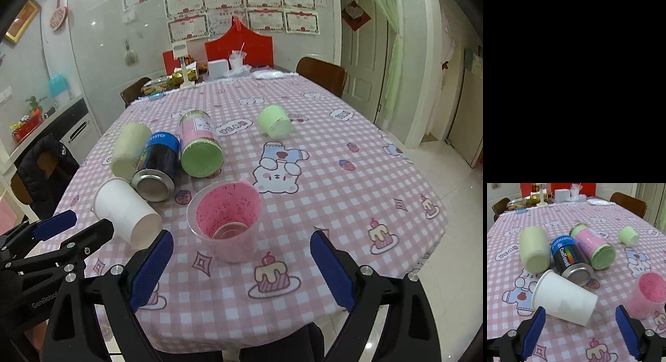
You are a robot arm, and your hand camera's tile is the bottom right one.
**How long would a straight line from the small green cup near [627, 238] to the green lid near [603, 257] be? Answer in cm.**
Estimated: 14.5cm.

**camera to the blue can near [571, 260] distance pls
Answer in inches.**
That's 8.7in.

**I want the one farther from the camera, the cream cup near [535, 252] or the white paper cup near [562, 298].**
It would be the cream cup.

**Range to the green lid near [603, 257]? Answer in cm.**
The green lid near [603, 257] sits about 27.4cm away.

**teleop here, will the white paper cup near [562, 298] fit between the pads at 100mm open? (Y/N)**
Y.

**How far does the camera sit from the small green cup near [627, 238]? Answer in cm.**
I'd say 35.7cm.

